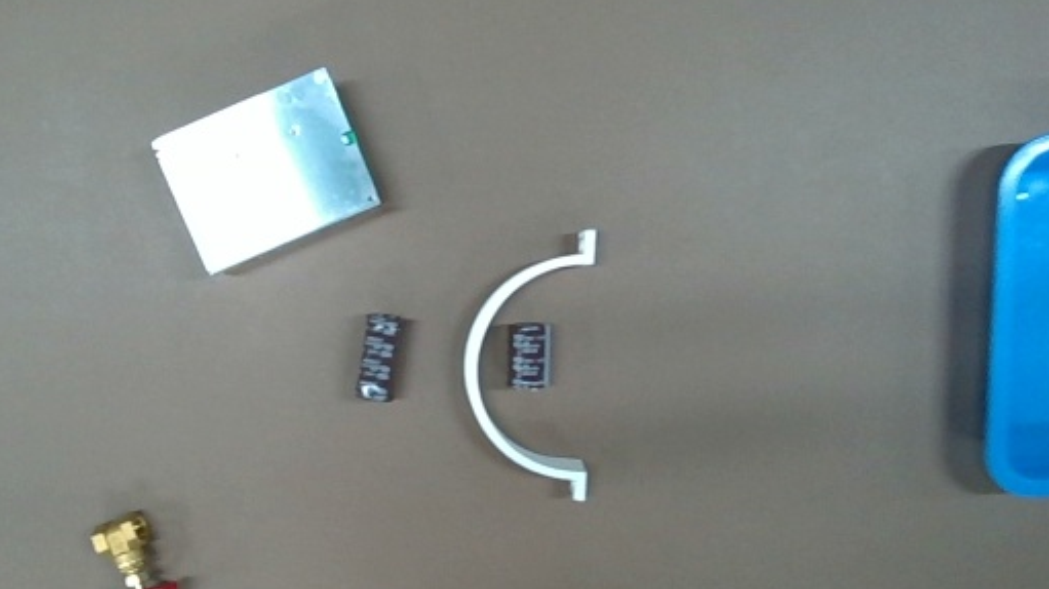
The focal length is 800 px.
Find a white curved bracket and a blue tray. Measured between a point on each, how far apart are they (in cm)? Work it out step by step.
White curved bracket: pixel (567, 468), depth ≈ 59.5 cm
Blue tray: pixel (1025, 390), depth ≈ 60.6 cm
Difference in the image plane ≈ 36.0 cm
Depth difference = 60.6 - 59.5 = 1.1 cm
Total distance = sqrt(difference in the image plane^2 + depth difference^2) = sqrt(36.0^2 + 1.1^2) = 36.0 cm
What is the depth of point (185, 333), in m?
0.60
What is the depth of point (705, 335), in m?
0.60
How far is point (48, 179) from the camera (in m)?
0.58
